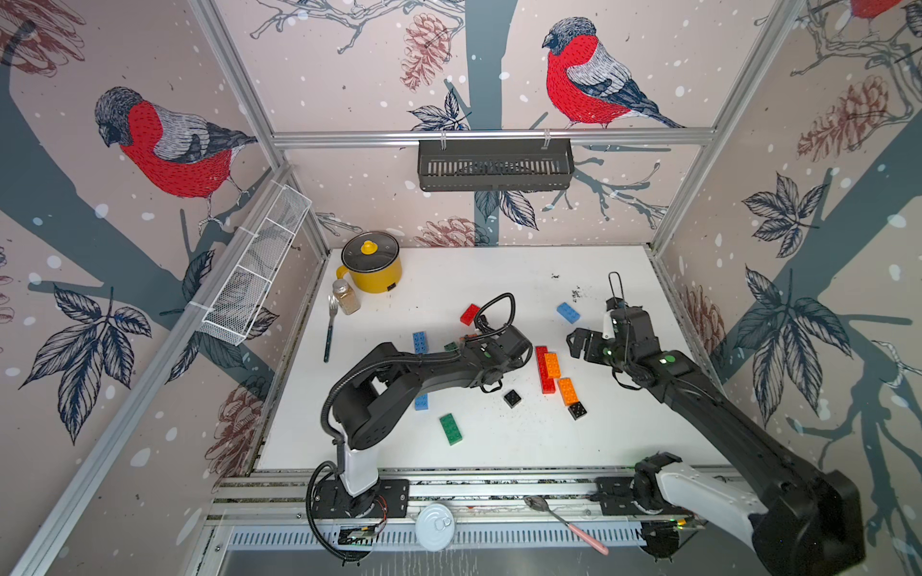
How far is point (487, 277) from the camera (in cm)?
114.9
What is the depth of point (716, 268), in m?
0.933
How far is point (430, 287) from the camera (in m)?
1.116
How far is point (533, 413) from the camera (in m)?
0.865
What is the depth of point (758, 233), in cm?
78.8
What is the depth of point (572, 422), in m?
0.854
